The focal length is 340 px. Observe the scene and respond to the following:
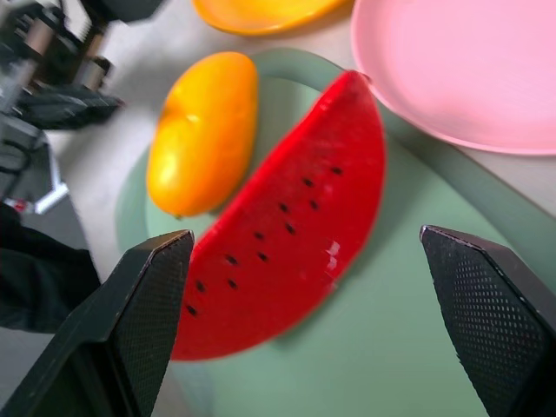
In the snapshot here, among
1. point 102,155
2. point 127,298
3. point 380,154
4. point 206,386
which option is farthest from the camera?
point 102,155

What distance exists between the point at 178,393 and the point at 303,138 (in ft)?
0.58

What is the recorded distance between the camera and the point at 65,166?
0.34 m

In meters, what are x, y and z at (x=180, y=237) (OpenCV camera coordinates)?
(-0.025, 0.008, 0.092)

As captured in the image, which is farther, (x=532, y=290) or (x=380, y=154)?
(x=380, y=154)

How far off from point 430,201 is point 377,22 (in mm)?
119

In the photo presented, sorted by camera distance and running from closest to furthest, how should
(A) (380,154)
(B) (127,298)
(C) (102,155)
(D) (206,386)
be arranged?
(B) (127,298) → (A) (380,154) → (D) (206,386) → (C) (102,155)

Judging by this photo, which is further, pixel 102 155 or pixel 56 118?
pixel 102 155

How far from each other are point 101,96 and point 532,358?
18.7cm

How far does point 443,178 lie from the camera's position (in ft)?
0.59

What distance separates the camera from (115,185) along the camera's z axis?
0.970 feet

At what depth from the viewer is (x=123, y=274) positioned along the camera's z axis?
2.68 inches

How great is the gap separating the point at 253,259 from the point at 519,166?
138 mm

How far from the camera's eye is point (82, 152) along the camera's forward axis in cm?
33.1

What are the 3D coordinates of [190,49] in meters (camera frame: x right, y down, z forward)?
(-0.072, -0.139, 0.298)

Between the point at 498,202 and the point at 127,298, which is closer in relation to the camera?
the point at 127,298

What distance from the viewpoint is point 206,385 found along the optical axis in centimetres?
20.4

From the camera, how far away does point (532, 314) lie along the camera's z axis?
5.9 cm

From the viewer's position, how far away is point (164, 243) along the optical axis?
8.3cm

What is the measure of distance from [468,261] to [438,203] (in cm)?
11.0

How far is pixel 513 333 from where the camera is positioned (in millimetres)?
63

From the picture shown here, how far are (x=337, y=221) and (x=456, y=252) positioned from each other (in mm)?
81

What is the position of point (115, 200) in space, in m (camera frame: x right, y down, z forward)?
(-0.133, -0.006, 0.290)
